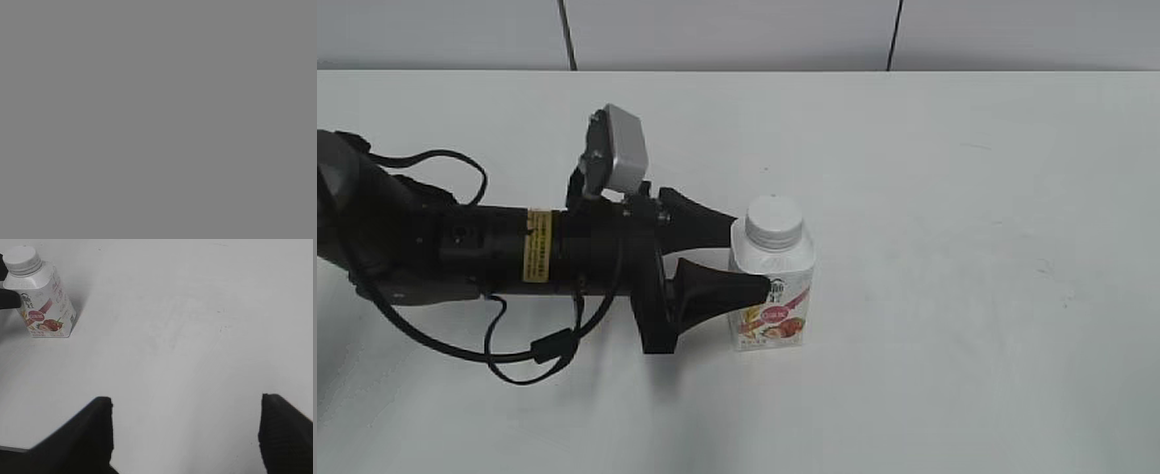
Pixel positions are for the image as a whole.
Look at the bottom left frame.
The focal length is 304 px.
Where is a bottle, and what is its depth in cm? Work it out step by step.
Position in the image: (43, 300)
Endpoints: (12, 248), (63, 337)
Apparent size = sqrt((63 - 12)**2 + (337 - 248)**2) = 103 px
Real size ~ 12.8 cm
Distance = focal length * real size / apparent size = 304 * 12.8 / 103 = 37.8 cm
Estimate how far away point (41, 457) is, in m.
0.08
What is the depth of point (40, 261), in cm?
37.8
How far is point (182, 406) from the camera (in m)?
0.37
